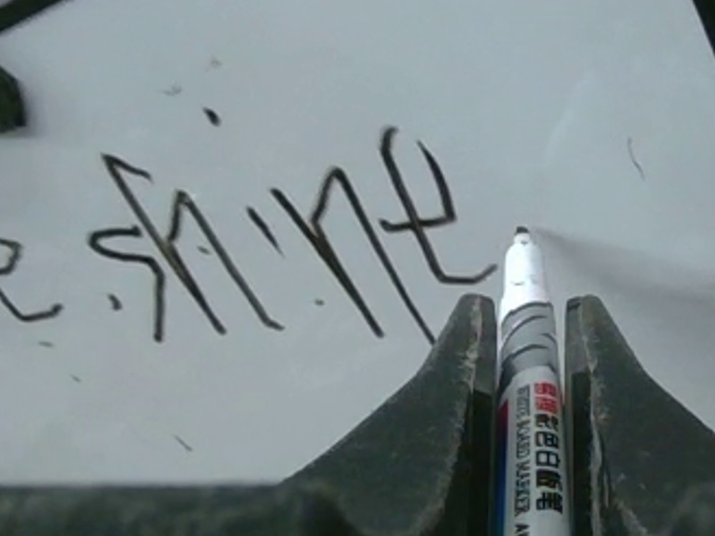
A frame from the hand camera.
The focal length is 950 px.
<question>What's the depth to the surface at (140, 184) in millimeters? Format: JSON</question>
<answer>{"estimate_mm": 241}</answer>
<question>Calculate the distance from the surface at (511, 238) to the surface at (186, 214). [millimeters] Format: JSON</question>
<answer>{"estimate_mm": 81}</answer>
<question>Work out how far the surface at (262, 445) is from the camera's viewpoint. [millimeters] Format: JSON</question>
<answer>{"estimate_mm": 283}</answer>
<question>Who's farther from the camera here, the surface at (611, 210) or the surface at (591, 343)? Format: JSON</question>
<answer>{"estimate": "surface at (611, 210)"}</answer>
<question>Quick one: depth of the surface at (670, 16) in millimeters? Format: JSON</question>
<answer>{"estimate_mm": 172}</answer>
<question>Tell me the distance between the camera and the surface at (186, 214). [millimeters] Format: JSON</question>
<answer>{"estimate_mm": 242}</answer>
